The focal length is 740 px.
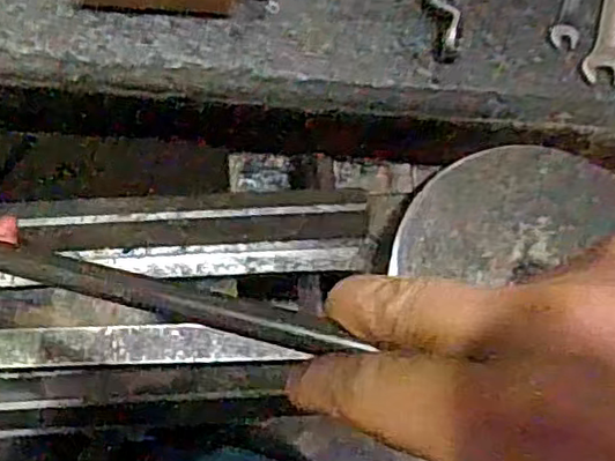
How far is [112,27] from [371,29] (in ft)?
0.623

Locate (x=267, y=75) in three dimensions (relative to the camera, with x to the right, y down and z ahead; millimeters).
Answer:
(-33, -112, 545)

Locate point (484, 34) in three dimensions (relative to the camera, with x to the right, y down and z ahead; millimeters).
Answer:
(120, -142, 583)

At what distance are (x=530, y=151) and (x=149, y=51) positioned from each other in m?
0.266

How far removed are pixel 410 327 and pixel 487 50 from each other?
455 mm

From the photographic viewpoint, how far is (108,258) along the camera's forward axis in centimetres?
49.2

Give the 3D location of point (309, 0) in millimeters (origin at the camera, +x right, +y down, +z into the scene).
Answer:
(-4, -170, 563)

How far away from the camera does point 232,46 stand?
538mm

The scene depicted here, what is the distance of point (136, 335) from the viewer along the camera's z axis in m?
0.447

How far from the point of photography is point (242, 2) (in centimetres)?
54.3

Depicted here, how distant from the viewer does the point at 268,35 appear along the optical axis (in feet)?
1.792

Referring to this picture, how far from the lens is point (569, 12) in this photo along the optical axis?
0.600m

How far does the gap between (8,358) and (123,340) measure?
0.238 feet

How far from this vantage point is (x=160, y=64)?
529mm

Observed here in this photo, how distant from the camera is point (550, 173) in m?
0.542

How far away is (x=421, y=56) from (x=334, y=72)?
0.064 m

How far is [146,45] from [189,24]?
34 mm

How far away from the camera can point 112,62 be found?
0.521 m
